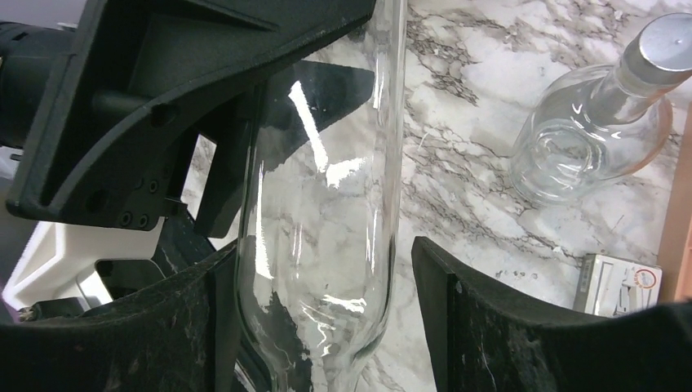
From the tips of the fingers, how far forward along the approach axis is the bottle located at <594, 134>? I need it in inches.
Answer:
4.4
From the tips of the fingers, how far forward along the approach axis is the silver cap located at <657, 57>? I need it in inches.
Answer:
3.3
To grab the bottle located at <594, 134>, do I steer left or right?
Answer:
right
